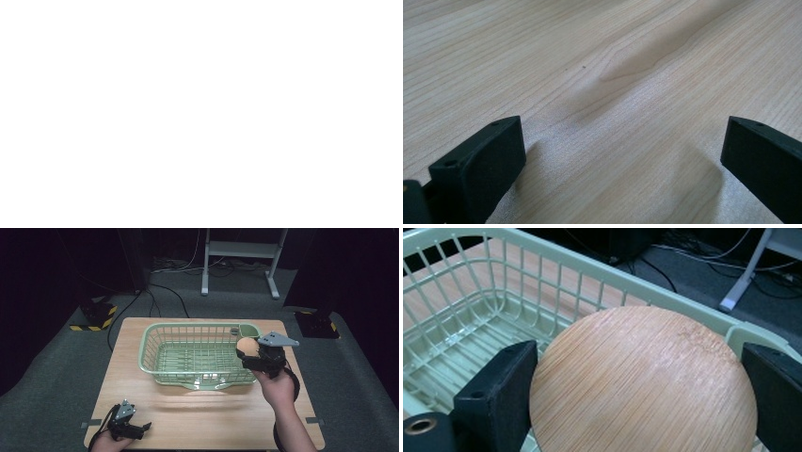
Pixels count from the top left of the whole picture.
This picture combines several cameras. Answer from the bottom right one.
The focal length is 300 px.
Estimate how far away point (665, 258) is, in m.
1.91
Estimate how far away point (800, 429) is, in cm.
6.7
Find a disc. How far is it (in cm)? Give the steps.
Pixel: (644, 401)
Endpoints: (530, 405), (755, 405)
Span in pixels = 755 - 530 = 225 px
True span ≈ 6.1 cm
Distance = focal length · true span / span in pixels = 300 · 6.1 / 225 = 8.1 cm
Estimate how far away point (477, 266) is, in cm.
54.7
